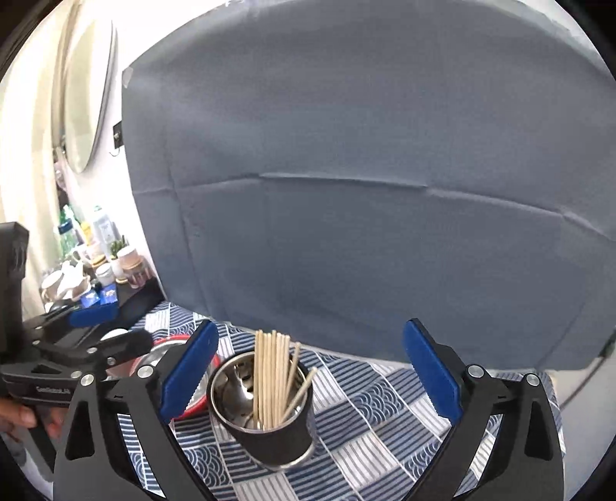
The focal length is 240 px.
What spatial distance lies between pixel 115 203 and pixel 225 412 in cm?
61.4

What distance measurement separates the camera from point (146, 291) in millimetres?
521

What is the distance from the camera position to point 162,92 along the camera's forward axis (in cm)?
28.5

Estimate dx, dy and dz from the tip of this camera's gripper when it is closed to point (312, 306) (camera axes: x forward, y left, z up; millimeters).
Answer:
(251, -6, -44)

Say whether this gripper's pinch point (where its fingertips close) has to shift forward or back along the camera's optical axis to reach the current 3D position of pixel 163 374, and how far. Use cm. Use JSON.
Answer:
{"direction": "back", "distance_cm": 6.1}

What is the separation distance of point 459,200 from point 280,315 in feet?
1.117

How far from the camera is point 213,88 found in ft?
0.851

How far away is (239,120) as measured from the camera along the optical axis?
271 millimetres

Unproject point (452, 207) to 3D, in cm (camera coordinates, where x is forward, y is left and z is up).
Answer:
(23.1, -16.5, 5.7)

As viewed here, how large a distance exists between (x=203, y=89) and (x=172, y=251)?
0.338 meters

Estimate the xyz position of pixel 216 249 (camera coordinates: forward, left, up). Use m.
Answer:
(0.398, 0.161, 0.013)

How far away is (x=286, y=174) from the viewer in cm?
28.5

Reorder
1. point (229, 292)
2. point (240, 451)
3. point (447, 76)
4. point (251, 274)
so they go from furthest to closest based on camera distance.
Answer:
point (229, 292), point (251, 274), point (240, 451), point (447, 76)

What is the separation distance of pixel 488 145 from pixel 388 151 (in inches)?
4.77

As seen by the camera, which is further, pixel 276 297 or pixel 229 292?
pixel 229 292

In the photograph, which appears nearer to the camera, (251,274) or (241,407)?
(241,407)

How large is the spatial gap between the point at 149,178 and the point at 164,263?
20.7cm

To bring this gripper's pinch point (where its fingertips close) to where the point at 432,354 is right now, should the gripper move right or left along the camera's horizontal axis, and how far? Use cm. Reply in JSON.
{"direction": "right", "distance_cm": 5.1}

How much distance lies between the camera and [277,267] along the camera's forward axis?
0.365 meters

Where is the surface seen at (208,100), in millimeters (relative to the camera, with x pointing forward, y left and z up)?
(270, 146, 230)

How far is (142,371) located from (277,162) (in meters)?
0.272

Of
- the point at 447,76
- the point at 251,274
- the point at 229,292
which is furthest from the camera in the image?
the point at 229,292

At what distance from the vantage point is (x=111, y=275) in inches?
20.25

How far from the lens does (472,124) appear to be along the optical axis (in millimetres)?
179

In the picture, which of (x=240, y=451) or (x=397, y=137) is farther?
(x=240, y=451)

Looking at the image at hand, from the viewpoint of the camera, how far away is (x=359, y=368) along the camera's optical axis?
0.387m

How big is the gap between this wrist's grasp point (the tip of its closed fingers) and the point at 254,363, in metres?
0.155
